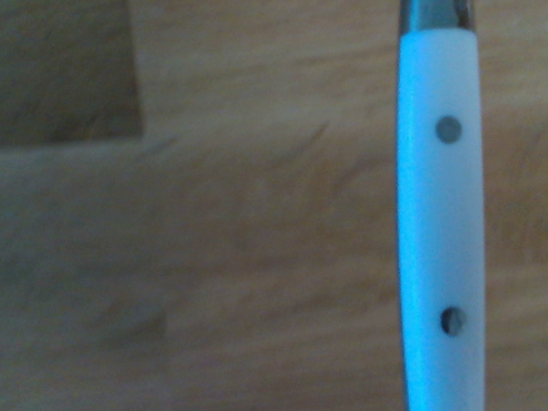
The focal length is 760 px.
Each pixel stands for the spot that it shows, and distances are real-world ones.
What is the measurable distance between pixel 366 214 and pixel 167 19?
0.08 metres

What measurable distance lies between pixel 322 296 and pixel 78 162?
0.08m

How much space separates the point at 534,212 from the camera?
219mm

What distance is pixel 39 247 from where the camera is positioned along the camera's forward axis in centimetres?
22.4

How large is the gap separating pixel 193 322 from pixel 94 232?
0.129 feet

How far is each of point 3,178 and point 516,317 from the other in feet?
0.51

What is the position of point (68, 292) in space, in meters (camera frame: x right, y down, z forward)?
(-0.060, 0.025, 0.222)

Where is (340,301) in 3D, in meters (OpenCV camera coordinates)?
(0.019, 0.027, 0.219)

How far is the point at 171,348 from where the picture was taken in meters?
0.22

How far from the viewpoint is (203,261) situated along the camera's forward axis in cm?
22.2

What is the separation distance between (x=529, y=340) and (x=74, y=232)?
13.4 cm

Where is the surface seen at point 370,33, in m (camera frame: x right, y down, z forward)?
(0.029, -0.051, 0.224)

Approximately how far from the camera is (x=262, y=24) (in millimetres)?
226

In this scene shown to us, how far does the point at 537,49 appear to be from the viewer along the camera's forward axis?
0.727 feet

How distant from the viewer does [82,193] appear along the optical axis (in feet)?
0.74

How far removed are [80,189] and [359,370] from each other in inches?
3.79

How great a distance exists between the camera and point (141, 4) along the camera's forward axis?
0.747ft

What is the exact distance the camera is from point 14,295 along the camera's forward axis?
0.22 meters
